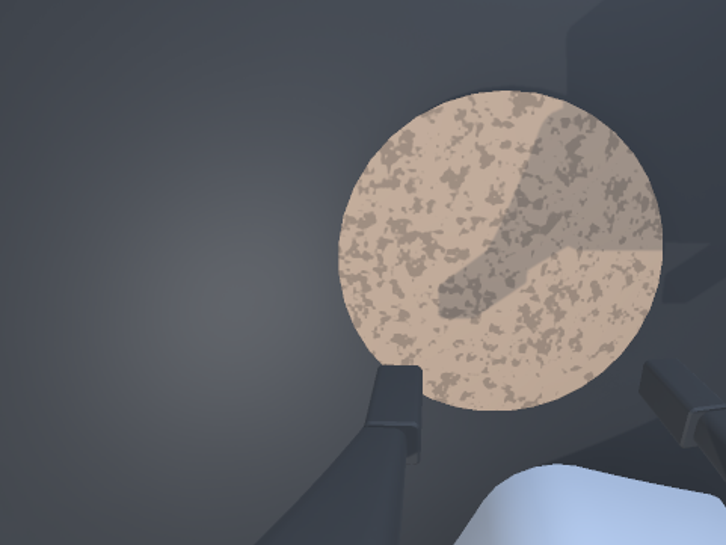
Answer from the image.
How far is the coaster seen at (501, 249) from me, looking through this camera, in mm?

115

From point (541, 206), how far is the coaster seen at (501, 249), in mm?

15

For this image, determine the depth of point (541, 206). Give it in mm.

111

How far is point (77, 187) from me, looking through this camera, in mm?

130

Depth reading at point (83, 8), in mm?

114

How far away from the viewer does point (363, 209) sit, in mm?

117

